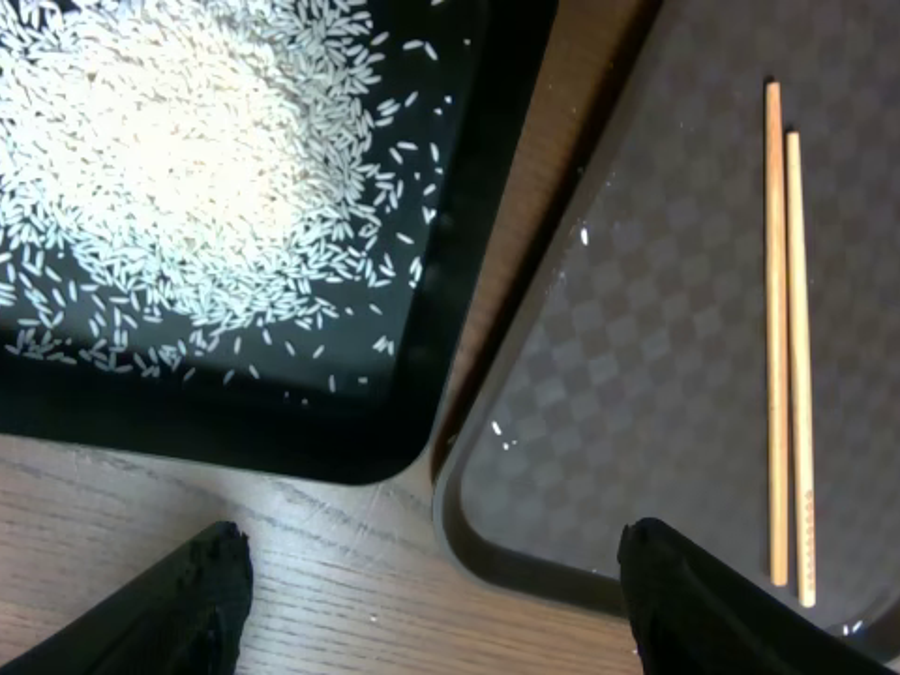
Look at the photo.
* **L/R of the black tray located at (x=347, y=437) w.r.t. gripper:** left
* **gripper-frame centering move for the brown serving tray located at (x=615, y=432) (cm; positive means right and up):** 8.2, -8.3
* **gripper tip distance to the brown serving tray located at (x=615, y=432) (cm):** 19.1
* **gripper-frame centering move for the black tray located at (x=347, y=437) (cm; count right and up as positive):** -3.1, -6.5
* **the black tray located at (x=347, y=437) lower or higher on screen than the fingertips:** higher
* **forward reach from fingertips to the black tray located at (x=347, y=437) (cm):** 12.3
